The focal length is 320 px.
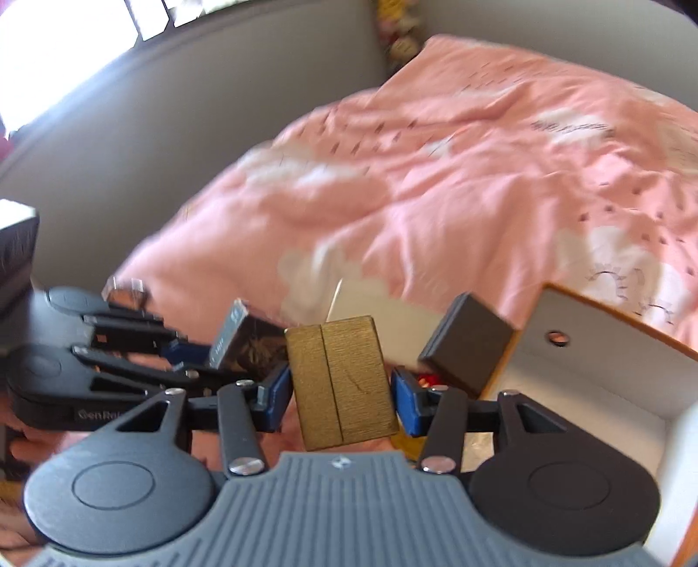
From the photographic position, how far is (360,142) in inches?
21.82

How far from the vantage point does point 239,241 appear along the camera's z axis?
0.325 metres

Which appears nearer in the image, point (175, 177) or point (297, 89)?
point (175, 177)

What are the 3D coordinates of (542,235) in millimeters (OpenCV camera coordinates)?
(236, -69, 332)

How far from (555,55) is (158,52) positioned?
1.887 m

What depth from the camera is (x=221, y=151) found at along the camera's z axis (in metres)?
1.253

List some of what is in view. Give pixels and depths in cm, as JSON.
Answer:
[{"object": "dark grey box", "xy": [466, 344], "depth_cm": 27.1}, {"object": "gold-brown box", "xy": [343, 384], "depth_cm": 12.9}, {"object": "grey headboard", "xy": [152, 144], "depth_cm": 100.0}]

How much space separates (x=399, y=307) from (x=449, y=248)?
9.3 cm

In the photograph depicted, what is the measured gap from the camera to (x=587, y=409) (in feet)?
0.801

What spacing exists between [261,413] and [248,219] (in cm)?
29.6

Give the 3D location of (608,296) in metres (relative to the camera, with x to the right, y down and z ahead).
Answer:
(0.311, 0.004, 0.290)

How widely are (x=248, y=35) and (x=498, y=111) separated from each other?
118.6 cm

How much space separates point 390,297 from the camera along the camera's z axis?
0.312m

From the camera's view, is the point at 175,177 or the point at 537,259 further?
the point at 175,177

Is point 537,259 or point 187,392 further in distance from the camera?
point 537,259

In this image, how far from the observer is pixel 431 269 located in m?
0.336

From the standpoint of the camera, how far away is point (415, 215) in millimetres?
374

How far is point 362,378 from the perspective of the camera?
0.130 m
